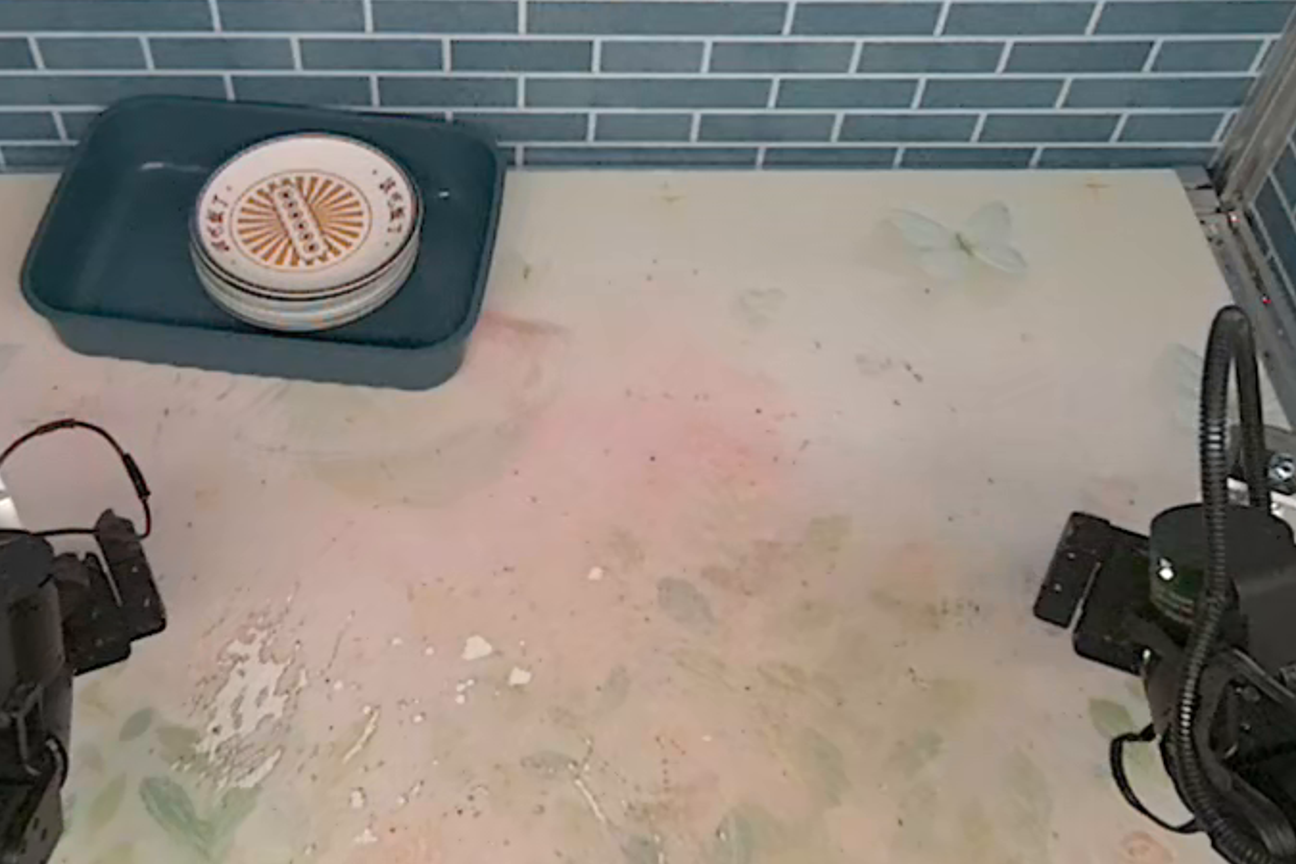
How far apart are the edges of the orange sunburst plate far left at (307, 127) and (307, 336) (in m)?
0.201
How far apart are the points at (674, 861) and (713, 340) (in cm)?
41.0
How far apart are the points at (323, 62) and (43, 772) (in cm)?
70.8
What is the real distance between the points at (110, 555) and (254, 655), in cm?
21.5
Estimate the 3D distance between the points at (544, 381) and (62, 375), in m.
0.379
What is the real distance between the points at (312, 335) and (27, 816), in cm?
52.2
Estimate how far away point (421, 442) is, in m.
1.072
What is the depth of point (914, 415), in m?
1.097
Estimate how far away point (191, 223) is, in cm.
112.9
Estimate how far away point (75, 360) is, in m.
1.120
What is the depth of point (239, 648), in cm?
96.1
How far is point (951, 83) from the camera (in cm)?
121.4
